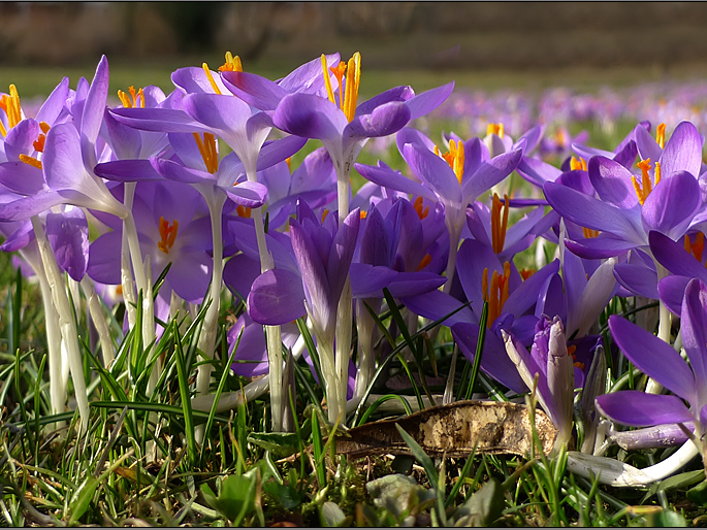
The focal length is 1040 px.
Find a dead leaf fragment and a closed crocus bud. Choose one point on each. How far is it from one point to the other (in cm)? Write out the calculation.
Dead leaf fragment: pixel (454, 432), depth ≈ 29.9 cm
Closed crocus bud: pixel (547, 372), depth ≈ 27.8 cm
Difference in the image plane ≈ 3.0 cm
Depth difference = 29.9 - 27.8 = 2.1 cm
Distance = sqrt(difference in the image plane^2 + depth difference^2) = sqrt(3.0^2 + 2.1^2) = 3.7 cm
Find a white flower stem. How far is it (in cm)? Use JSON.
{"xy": [270, 331], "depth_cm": 29.7}
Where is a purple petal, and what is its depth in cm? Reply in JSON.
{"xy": [701, 333], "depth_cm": 26.7}
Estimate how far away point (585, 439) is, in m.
0.291
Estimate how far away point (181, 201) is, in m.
0.320
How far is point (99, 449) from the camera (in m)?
0.314
